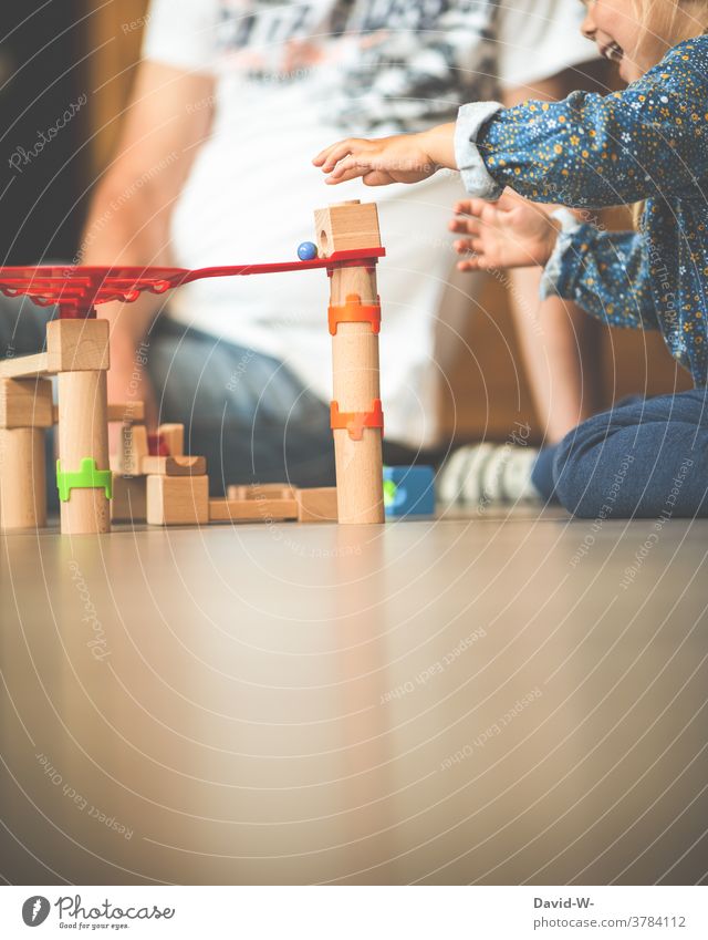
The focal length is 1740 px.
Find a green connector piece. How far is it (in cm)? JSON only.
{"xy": [83, 479], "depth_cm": 148.2}
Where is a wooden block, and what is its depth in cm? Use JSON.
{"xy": [251, 509], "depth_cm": 165.9}
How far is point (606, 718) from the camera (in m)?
0.890
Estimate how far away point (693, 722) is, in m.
0.889
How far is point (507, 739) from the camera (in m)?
0.874
